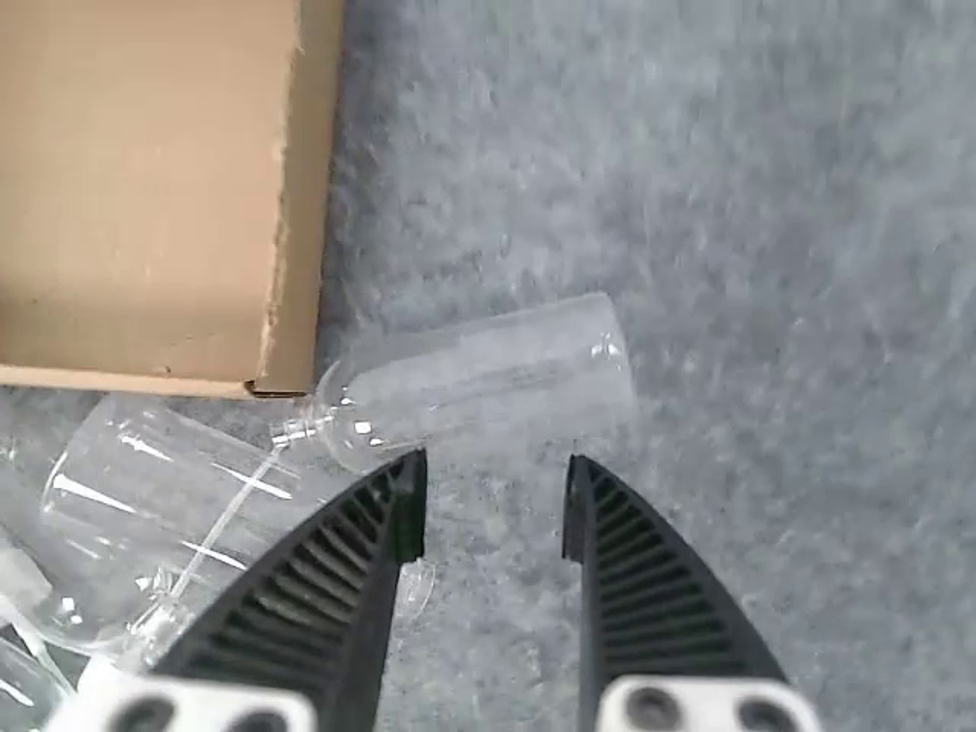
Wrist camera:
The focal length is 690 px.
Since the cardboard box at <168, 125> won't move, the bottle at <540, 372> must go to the left in the image to meet it.
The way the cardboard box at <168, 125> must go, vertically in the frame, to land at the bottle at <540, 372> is down.
